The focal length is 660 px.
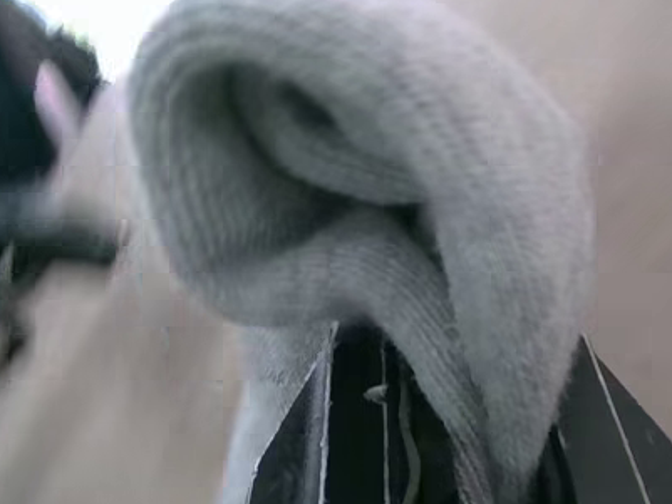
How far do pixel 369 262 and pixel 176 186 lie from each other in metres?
0.022

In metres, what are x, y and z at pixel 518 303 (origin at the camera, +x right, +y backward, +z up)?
(0.016, -0.057, -0.005)

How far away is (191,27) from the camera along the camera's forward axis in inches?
2.41

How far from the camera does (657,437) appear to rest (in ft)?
0.202

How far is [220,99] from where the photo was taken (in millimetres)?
66

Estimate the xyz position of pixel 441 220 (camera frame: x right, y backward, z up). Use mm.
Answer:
(10, -59, 3)

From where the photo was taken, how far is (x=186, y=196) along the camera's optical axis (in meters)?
0.070

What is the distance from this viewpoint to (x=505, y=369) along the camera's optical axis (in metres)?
0.059

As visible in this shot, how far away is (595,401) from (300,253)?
0.034 metres

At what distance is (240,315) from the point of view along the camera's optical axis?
0.252 ft

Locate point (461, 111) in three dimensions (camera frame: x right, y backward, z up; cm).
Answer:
(1.1, -5.5, 1.2)

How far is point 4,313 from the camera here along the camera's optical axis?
279 millimetres

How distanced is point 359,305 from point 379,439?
1.4 centimetres

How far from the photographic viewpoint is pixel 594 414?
0.062 metres

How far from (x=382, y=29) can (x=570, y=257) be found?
0.088 feet

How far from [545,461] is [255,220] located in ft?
0.126

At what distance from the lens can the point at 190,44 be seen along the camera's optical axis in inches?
2.43
